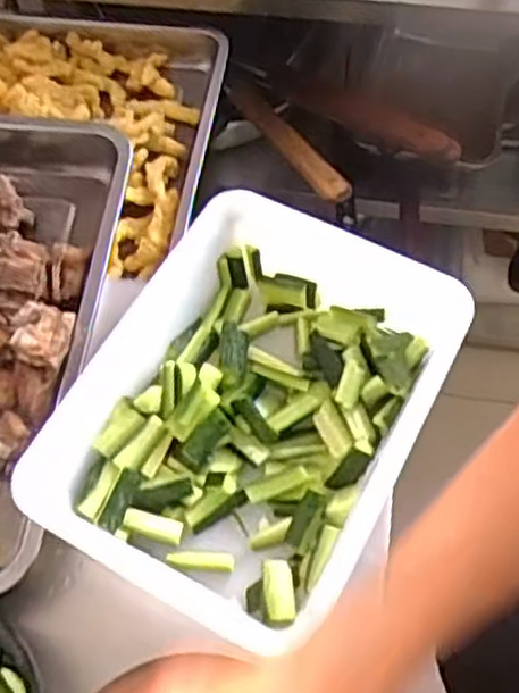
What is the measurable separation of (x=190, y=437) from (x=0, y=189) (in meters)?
0.278

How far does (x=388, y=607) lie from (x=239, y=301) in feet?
1.087

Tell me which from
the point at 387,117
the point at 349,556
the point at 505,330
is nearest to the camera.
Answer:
the point at 349,556

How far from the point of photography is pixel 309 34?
3.587 feet

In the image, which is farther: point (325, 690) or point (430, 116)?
point (430, 116)

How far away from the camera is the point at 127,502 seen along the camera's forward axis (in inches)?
21.15

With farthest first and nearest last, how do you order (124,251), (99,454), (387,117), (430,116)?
(430,116) > (387,117) > (124,251) > (99,454)

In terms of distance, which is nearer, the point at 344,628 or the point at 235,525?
the point at 344,628

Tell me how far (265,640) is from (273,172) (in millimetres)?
774

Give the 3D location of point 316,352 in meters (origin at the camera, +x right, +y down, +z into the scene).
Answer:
(0.043, 0.004, 0.599)

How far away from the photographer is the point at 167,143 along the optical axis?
2.813 feet

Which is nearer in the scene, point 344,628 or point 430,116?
point 344,628

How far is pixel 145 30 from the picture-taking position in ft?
2.987

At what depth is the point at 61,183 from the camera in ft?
2.352

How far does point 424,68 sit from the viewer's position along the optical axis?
3.547 ft

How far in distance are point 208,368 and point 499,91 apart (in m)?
0.732

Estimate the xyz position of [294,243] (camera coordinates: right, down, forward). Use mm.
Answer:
(27, -78, 600)

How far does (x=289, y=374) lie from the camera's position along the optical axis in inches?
23.20

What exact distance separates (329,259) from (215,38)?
0.423m

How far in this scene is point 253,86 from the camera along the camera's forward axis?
3.460 ft

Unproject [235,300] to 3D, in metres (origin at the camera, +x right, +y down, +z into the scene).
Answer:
(-0.019, -0.037, 0.634)

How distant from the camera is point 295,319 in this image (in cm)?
62.0

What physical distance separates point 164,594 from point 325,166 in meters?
0.577
